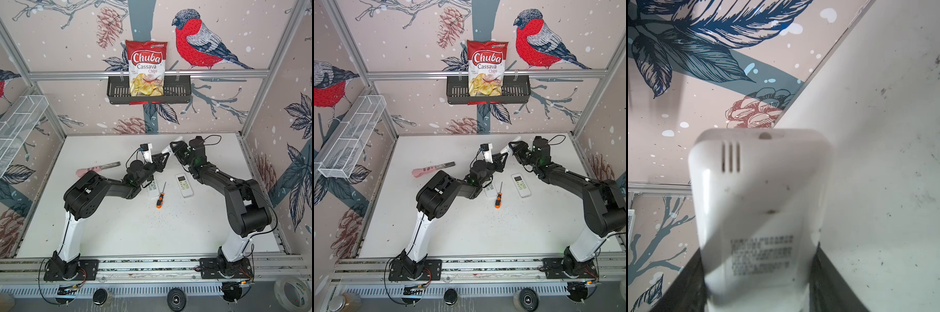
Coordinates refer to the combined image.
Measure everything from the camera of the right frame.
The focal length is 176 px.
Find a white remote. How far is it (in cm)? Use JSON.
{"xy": [758, 188], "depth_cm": 6.1}
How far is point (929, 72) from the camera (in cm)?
17.9
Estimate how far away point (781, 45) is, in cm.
32.3
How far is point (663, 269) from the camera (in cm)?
64.8
